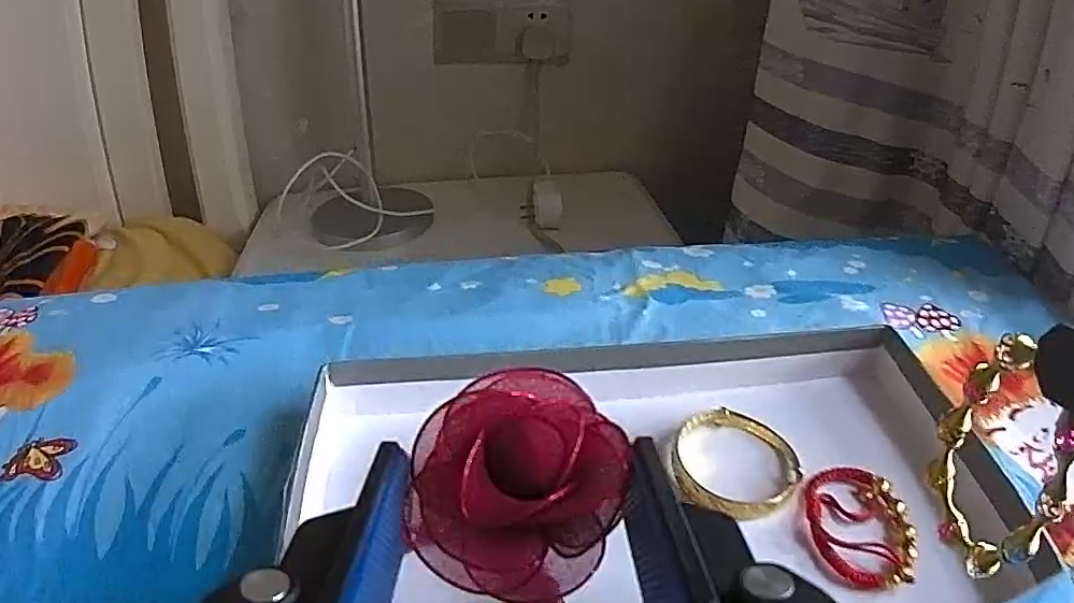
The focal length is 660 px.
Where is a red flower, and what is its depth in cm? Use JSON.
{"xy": [517, 494], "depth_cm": 10.4}
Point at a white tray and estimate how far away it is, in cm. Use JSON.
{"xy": [851, 398], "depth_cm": 31.1}
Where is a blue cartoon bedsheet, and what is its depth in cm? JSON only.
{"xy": [92, 451], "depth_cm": 27.2}
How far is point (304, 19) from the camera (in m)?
0.762
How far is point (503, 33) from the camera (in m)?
0.809
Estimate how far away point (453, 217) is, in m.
0.794
